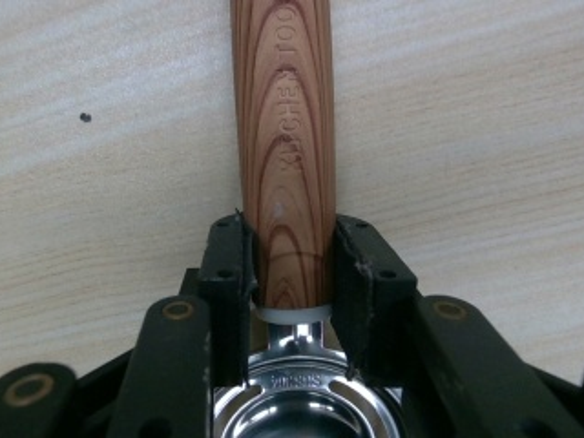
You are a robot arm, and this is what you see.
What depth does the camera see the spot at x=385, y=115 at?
approximately 108 mm
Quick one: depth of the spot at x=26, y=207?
approximately 103 mm
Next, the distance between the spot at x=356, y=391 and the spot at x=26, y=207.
approximately 98 mm
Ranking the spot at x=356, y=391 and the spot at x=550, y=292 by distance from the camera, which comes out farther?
the spot at x=550, y=292
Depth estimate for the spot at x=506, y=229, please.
approximately 117 mm
